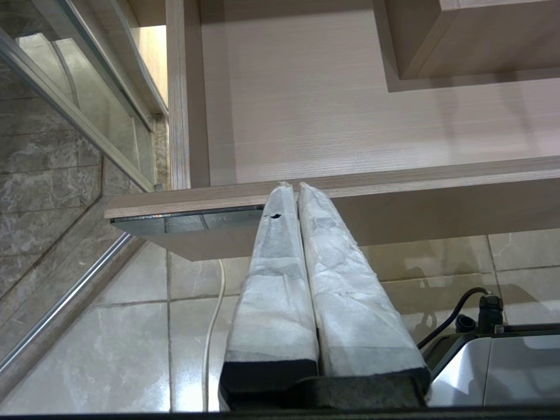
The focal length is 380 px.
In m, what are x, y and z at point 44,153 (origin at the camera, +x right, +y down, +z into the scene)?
(-0.445, -0.105, 0.687)

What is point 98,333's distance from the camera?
2.037ft

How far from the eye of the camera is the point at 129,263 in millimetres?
659

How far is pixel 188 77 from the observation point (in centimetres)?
35.7

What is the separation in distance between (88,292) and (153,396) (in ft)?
0.666

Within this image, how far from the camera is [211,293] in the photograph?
655 mm

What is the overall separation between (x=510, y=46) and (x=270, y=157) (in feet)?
0.992

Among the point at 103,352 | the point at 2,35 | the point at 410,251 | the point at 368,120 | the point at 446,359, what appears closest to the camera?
the point at 2,35

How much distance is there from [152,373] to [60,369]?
0.502ft

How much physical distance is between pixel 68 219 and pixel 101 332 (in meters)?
0.208

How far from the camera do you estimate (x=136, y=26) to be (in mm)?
552

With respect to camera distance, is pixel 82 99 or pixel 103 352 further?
pixel 103 352

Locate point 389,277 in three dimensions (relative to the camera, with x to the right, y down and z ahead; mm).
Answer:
(190, 121, 675)

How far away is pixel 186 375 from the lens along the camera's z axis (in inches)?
24.12

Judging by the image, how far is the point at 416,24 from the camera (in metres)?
0.425

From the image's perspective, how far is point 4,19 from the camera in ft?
1.005

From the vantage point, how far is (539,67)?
1.623ft

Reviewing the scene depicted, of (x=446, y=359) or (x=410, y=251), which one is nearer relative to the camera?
(x=446, y=359)

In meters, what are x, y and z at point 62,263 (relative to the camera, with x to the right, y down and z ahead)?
(-0.375, 0.092, 0.627)

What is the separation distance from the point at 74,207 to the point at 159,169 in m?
0.168

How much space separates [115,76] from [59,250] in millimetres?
319

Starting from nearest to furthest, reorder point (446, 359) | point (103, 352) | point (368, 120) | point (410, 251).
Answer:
point (446, 359)
point (368, 120)
point (103, 352)
point (410, 251)
